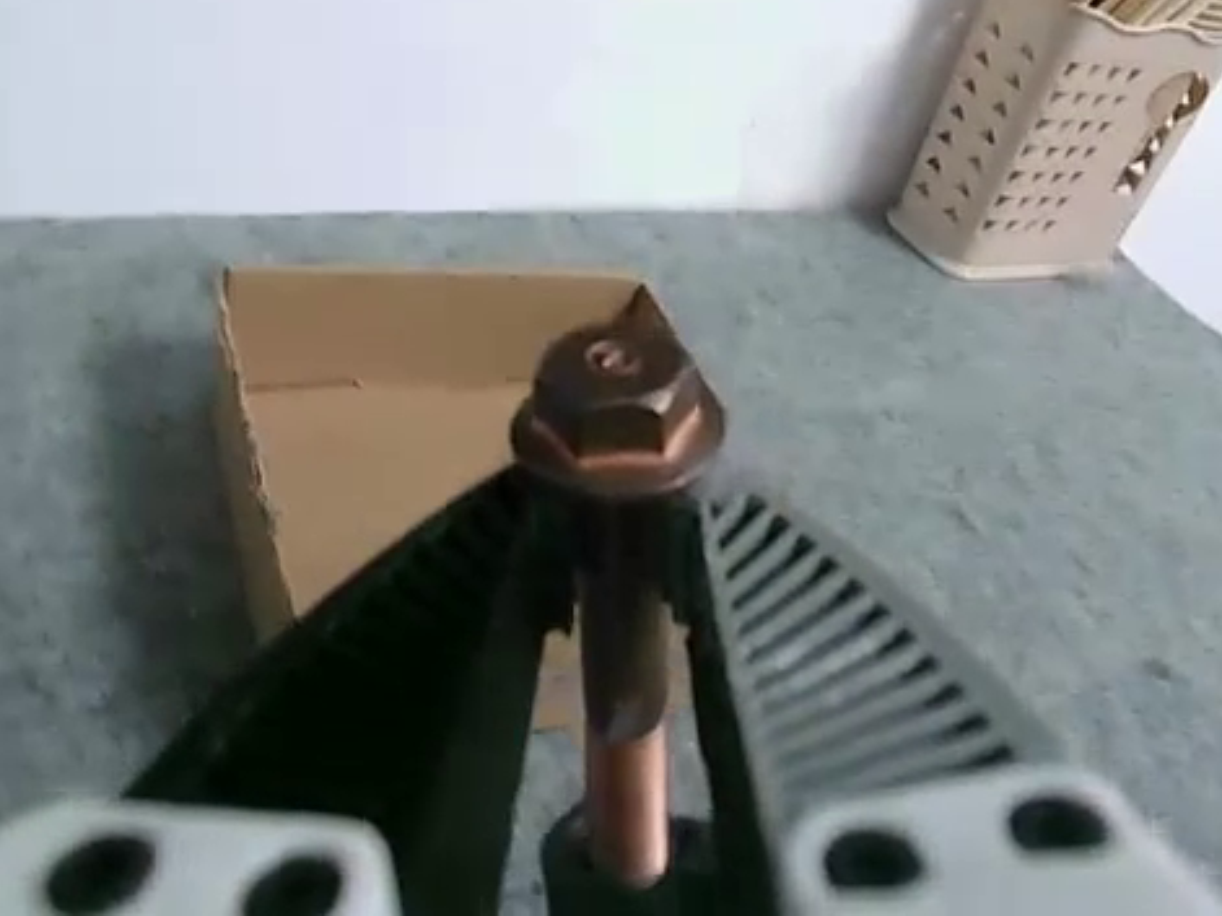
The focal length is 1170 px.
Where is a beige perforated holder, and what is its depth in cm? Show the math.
Pixel: (1065, 112)
Edge pixels: (1003, 276), (1110, 23)
Apparent size = sqrt((1110 - 1003)^2 + (276 - 23)^2) = 275 px
Real size ≈ 15.5 cm
Depth = focal length * real size / apparent size = 1170 * 15.5 / 275 = 65.9 cm
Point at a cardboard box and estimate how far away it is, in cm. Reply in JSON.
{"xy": [374, 385], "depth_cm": 42.8}
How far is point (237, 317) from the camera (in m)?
0.386
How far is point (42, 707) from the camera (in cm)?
29.2
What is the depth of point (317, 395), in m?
0.416
